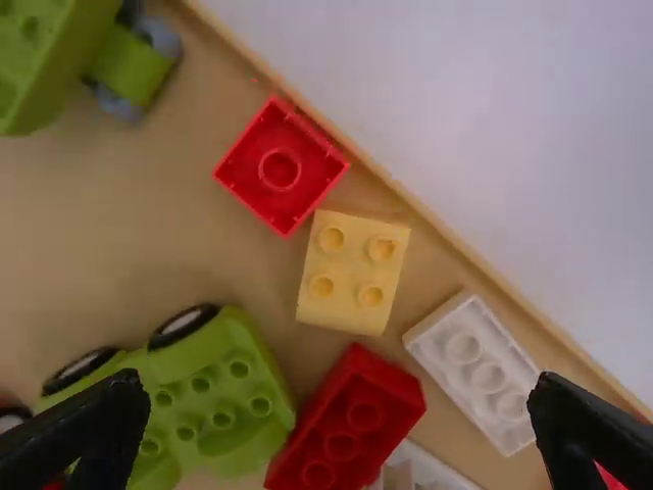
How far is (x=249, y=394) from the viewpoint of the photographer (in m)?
0.147

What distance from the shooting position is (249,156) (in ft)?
0.407

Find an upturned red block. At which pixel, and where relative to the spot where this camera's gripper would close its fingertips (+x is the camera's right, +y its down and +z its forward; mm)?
(282, 167), offset (-17, -60, 30)

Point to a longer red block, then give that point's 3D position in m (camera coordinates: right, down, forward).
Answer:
[352,422], at (0.006, 0.063, 0.145)

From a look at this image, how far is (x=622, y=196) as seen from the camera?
146mm

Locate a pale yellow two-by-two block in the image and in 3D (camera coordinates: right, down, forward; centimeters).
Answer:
(352, 272), at (0.6, 0.8, 13.2)

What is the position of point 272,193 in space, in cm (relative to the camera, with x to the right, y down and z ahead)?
(-2.0, -1.8, 12.7)

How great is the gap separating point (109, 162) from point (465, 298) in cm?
14.1

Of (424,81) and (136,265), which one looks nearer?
(424,81)

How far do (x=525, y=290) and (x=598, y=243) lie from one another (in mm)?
32

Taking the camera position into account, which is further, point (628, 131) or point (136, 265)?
point (136, 265)

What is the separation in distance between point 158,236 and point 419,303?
0.105 m

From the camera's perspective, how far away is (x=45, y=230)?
15.8cm

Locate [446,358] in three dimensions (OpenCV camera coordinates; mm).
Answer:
(41, 41, 147)

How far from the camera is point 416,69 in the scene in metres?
0.138

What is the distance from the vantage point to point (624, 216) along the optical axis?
147 mm

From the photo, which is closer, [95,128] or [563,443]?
[563,443]

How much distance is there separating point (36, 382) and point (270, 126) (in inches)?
6.35

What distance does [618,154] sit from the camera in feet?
0.465

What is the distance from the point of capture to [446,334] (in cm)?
14.3
